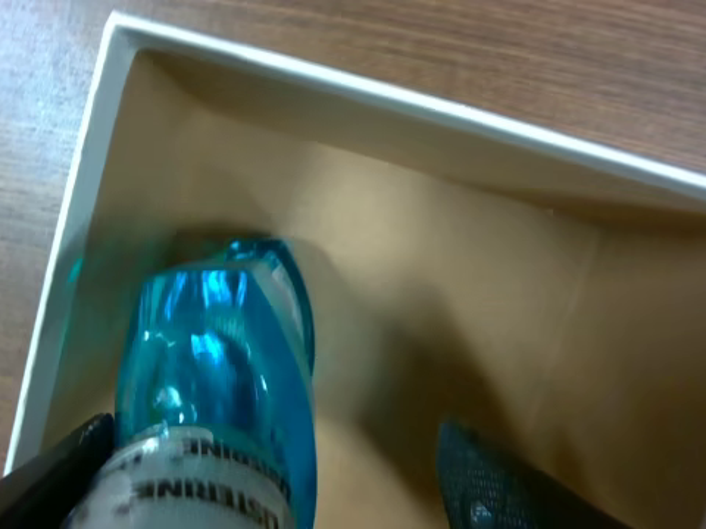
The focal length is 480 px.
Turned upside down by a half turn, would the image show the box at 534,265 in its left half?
yes
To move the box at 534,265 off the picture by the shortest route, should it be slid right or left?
right
